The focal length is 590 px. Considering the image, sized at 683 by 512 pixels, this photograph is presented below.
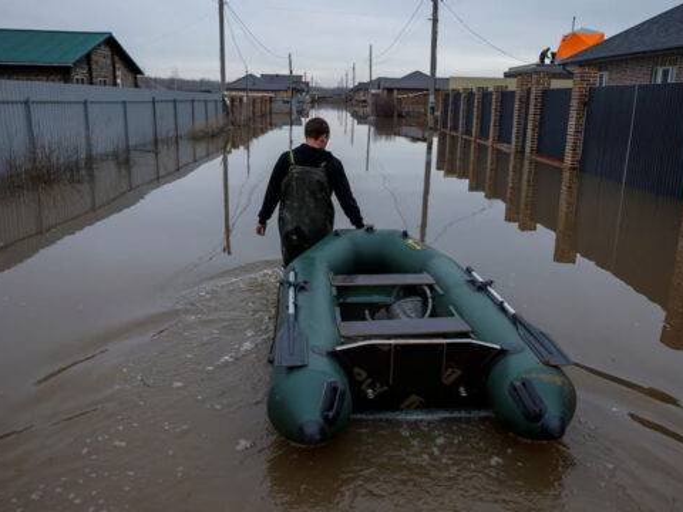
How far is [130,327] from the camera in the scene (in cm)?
471

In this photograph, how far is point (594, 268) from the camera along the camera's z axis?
6600mm

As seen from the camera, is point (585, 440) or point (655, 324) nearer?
point (585, 440)

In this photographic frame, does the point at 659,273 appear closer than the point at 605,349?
No

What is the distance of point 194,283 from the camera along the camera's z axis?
19.1ft

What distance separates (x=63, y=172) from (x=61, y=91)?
259 cm

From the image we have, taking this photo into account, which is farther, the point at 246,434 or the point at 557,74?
the point at 557,74

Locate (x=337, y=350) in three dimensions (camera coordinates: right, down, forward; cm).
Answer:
(-2, 51, 316)

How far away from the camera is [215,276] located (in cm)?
605

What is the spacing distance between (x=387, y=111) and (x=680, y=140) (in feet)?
122

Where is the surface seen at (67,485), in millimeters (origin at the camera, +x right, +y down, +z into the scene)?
(-1301, 1093, 2824)

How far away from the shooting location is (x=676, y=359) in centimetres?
425

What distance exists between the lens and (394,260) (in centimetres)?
494

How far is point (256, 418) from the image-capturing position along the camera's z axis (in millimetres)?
3415

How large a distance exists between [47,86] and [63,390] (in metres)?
11.4

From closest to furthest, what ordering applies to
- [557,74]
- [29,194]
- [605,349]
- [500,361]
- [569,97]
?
[500,361] → [605,349] → [29,194] → [569,97] → [557,74]

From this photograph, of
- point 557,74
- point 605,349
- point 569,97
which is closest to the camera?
point 605,349

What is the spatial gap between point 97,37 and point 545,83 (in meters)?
20.5

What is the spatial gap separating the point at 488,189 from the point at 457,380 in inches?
373

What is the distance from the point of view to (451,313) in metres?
3.93

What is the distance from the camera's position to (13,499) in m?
2.71

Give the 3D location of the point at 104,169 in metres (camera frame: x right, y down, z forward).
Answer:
(-5.59, -2.03, 14.00)

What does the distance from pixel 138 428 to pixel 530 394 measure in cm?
214
